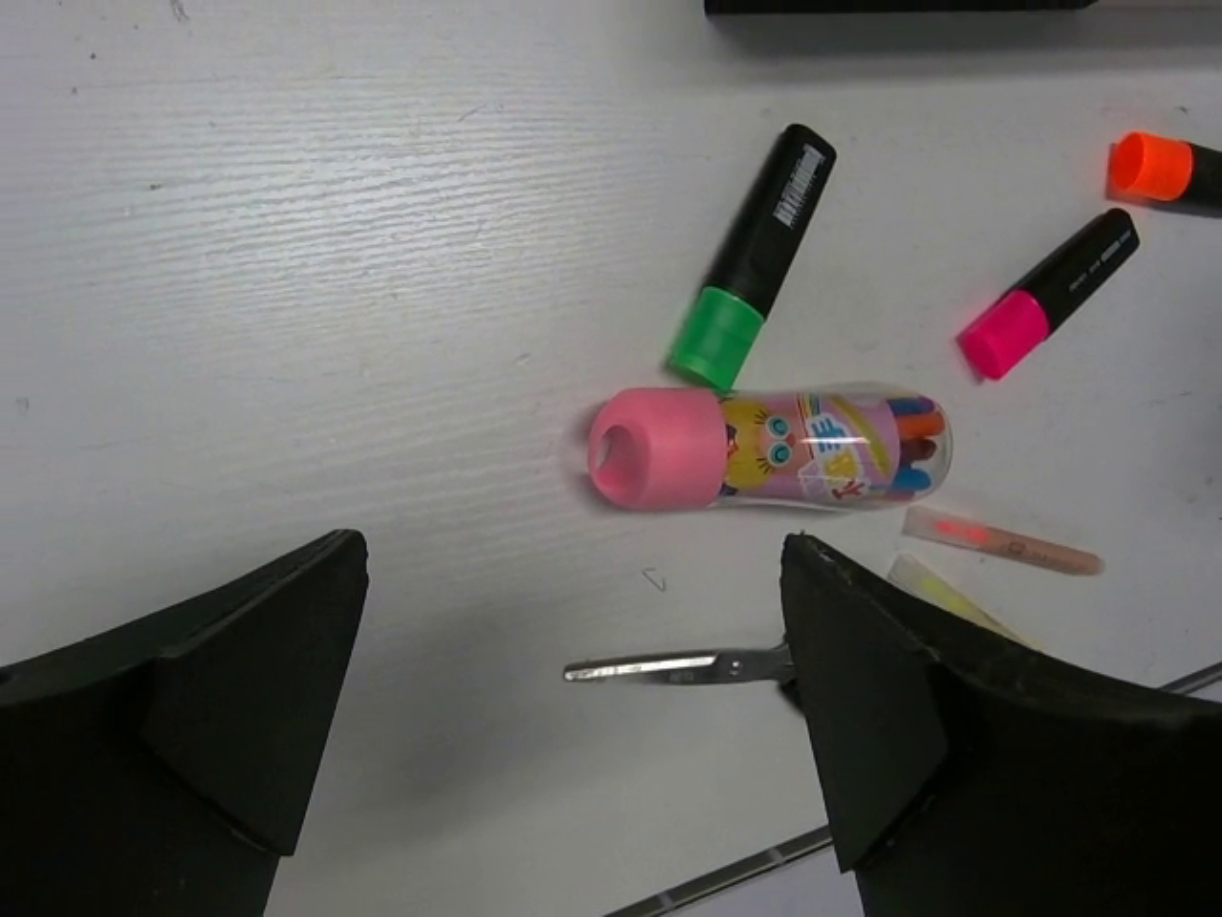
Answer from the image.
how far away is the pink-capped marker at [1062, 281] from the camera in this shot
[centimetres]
~32.6 centimetres
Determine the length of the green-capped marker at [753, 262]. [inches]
~4.1 inches
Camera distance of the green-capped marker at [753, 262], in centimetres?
~27.5 centimetres
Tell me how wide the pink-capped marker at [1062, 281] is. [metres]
~0.026 metres
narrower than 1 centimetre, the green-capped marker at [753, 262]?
Nope
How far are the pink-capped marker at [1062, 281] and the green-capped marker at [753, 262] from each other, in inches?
~6.1 inches
